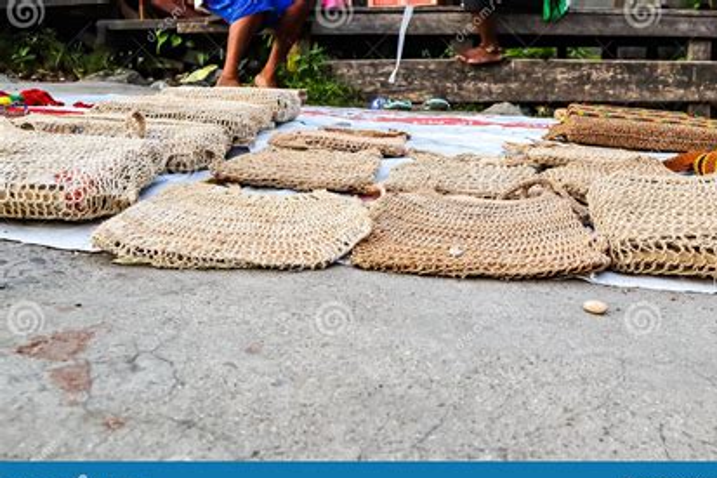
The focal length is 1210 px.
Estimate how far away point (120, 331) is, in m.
1.367
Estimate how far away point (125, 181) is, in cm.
162.6
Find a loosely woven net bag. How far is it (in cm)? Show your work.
Position in the image: (235, 228)
Edge pixels: (96, 232), (370, 225)
Span in pixels = sqrt((370 - 96)^2 + (232 - 225)^2) = 274 px
True span ≈ 35.0 cm
Depth = focal length * true span / span in pixels = 1210 * 35.0 / 274 = 154.6 cm
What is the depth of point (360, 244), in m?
1.539
